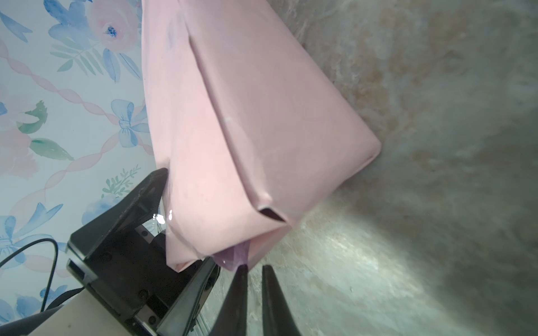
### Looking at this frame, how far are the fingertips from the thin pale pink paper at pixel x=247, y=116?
Around 2.9 in

